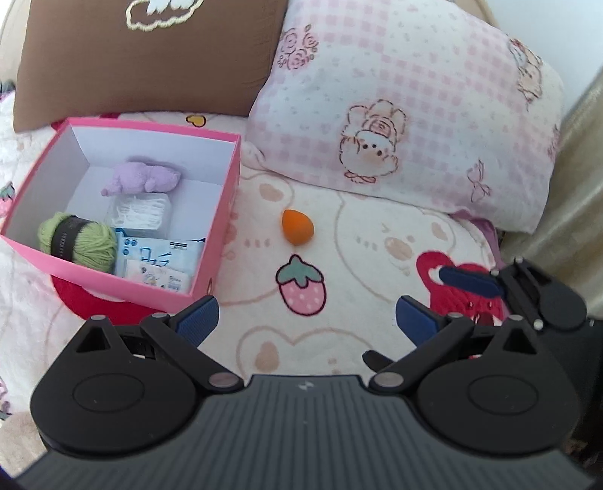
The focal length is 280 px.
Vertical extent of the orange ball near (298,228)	1.2 in
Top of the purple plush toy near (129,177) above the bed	2.5 in
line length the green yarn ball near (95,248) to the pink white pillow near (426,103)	20.0 in
